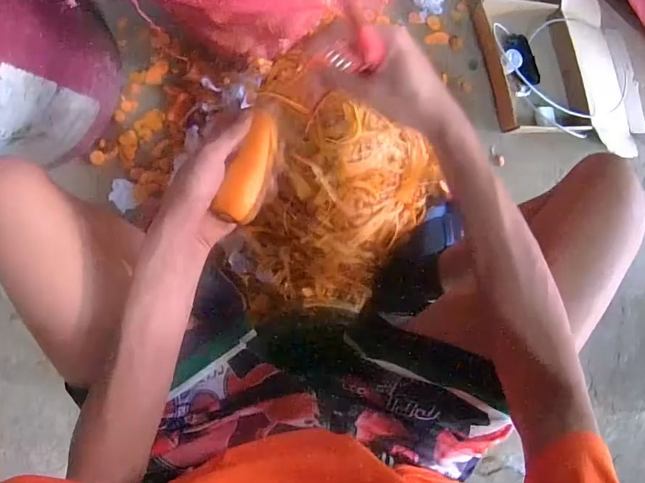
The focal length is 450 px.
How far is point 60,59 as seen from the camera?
1.662 ft

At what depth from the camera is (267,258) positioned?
2.591 feet

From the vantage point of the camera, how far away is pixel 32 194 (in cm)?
35.9

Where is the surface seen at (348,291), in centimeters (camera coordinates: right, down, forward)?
(4.7, 8.7, 80.3)

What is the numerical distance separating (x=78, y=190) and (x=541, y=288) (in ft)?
2.613

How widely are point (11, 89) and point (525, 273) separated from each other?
0.585 meters

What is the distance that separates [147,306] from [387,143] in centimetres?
48.7

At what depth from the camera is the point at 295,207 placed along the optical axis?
720 millimetres

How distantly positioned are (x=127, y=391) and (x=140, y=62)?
2.218 feet

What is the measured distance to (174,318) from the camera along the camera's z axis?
1.237 feet

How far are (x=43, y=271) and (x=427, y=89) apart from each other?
15.29 inches

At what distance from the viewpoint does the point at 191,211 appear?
0.382 meters

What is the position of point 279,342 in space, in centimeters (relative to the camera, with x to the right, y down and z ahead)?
(-4.7, 11.5, 50.8)

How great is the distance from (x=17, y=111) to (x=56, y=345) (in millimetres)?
330

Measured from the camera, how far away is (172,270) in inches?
14.75

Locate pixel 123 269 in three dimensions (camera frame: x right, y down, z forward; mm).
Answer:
(-197, 27, 416)

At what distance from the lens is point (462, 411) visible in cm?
41.3

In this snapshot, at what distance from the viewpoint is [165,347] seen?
1.207 feet
